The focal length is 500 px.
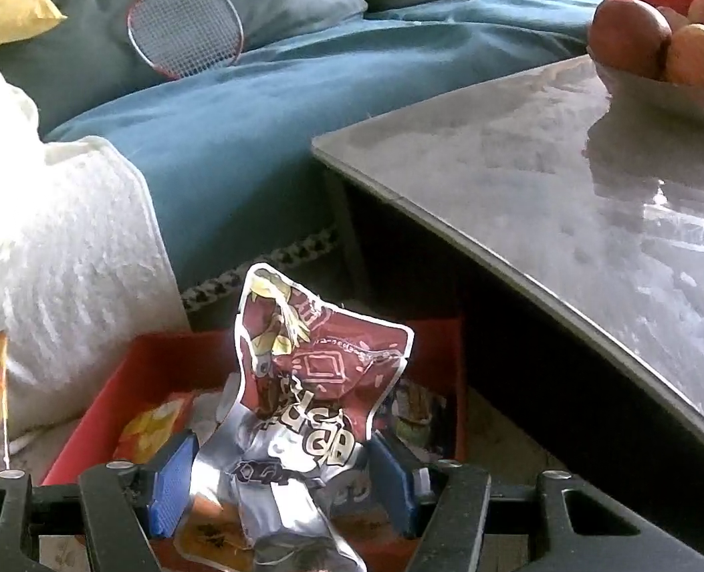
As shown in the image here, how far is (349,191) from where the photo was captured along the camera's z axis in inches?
17.14

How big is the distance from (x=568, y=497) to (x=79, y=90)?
34.82 inches

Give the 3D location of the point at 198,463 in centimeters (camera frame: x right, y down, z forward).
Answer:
(-4.0, 4.6, 12.1)

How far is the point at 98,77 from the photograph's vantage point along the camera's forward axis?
2.362 ft

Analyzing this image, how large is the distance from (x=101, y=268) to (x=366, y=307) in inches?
10.08

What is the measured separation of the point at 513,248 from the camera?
256mm

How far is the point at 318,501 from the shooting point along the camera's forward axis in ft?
0.403

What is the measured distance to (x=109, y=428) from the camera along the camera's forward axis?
0.349 m

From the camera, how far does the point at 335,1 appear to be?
91.7 centimetres

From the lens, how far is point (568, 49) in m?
0.556

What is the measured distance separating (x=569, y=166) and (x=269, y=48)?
0.642 metres

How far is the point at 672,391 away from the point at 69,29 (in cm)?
95.6

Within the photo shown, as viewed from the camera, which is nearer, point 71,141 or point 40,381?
point 40,381

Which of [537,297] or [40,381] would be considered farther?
[40,381]

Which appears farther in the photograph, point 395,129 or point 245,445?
point 395,129

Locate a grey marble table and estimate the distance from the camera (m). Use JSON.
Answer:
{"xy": [656, 223], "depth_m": 0.252}

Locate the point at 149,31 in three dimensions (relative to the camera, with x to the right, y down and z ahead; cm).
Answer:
(-33.8, -45.7, 74.5)

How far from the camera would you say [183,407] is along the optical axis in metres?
0.347

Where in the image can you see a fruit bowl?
(690, 63)
